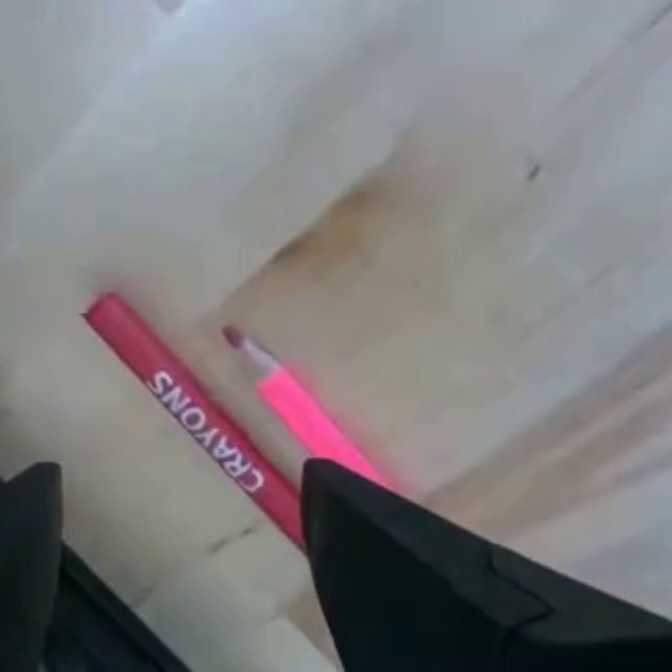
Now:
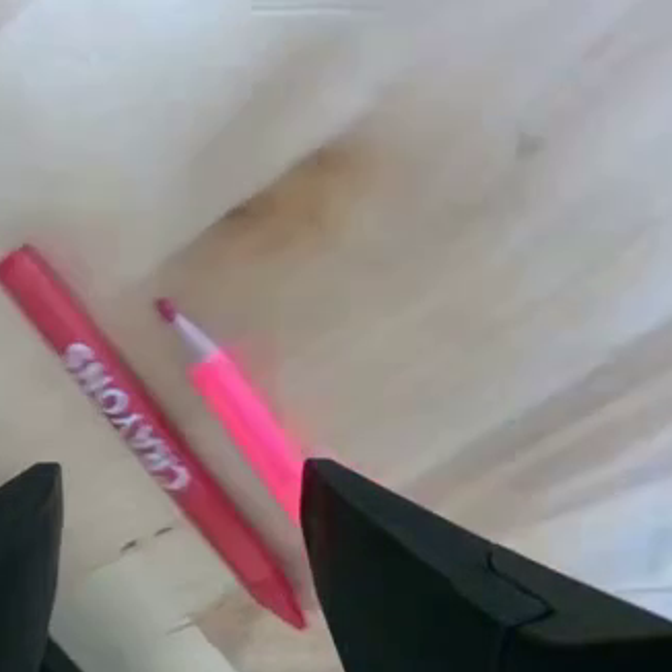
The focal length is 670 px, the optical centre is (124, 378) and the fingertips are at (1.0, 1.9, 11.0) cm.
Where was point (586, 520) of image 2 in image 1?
[624, 504]
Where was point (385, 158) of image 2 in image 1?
[409, 188]
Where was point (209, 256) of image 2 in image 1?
[266, 289]
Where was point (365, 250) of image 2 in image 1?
[400, 270]
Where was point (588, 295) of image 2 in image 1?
[602, 296]
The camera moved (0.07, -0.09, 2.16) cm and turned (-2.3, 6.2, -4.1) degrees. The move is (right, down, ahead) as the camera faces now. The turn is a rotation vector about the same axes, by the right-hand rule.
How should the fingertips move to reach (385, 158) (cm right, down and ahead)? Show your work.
Same point in image 1: (409, 188)
Lens distortion: small
Without the rotation = (409, 188) rotated by (2.3, -6.2, 4.1) degrees = (343, 185)
Parallax in x = 343 − 385 = -42 px
Pixels from centre = 343 − 124 = 219 px
Depth = (focal length × move right − pixels from centre × move ahead) ÷ parallax = (670 × 0.07 − 219 × 2.16) ÷ (-42) = (46.9 − 473.04) ÷ (-42) = -426.14 ÷ (-42) = 10.1 cm
Right of the camera = (x − centre x) × depth ÷ focal length = (385 − 124) × 10.1 ÷ 670 = 3.9 cm
Down from the camera = (y − centre y) × depth ÷ focal length = (158 − 378) × 10.1 ÷ 670 = -3.3 cm
Offset = (right, down, depth) − fingertips = (3.9, -3.3, 10.1) − (1.0, 1.9, 11.0) = (2.9, -5.2, -0.9) cm
Between the fingers? no
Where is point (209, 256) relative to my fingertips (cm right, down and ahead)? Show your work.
Same point in image 1: (266, 289)
Lens distortion: small
Without the rotation = (266, 289) rotated by (2.3, -6.2, 4.1) degrees = (199, 271)
Parallax in y = 271 − 256 = 15 px
Pixels from centre = 271 − 378 = -107 px
Depth = (focal length × move down − pixels from centre × move ahead) ÷ parallax = (670 × (-0.09) − (-107) × 2.16) ÷ 15 = (-60.3 − (-231.12)) ÷ 15 = 170.82 ÷ 15 = 11.4 cm
Right of the camera = (x − centre x) × depth ÷ focal length = (209 − 124) × 11.4 ÷ 670 = 1.4 cm
Down from the camera = (y − centre y) × depth ÷ focal length = (256 − 378) × 11.4 ÷ 670 = -2.1 cm
Offset = (right, down, depth) − fingertips = (1.4, -2.1, 11.4) − (1.0, 1.9, 11.0) = (0.4, -4.0, 0.4) cm
Between the fingers? no
